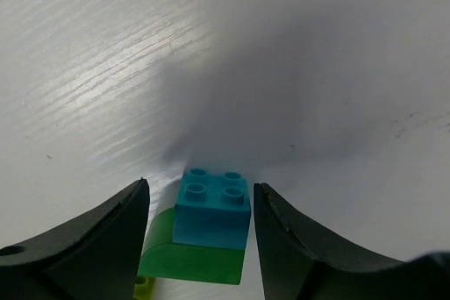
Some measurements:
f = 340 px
The true width of the small teal-blue plastic brick @ (211, 218) is 2.9 centimeters.
In camera coordinates, the small teal-blue plastic brick @ (211, 218) has a depth of 13.4 centimeters.
